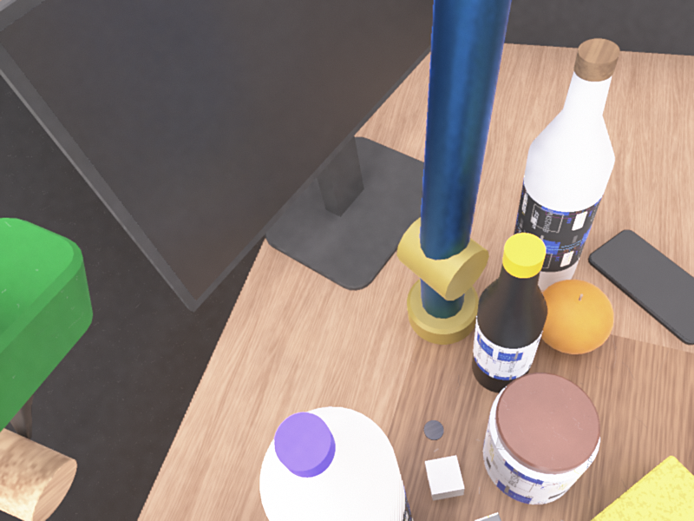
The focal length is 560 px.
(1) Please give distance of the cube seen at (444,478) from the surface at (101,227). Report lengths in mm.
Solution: 454 mm.
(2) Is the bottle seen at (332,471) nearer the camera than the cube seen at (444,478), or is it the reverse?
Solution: The bottle.
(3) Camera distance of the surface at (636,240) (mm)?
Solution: 669 mm.
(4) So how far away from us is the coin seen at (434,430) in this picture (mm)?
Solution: 588 mm.
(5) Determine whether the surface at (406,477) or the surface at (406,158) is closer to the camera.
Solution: The surface at (406,477).
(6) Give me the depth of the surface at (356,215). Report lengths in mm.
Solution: 747 mm.
